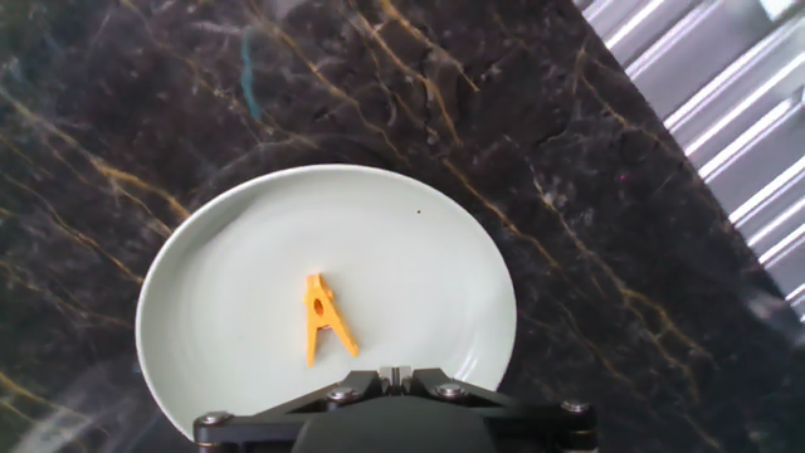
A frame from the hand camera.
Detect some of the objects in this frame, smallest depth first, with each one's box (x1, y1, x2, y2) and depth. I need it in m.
- orange clothespin: [304, 274, 358, 366], 0.314 m
- white plate: [136, 165, 516, 438], 0.324 m

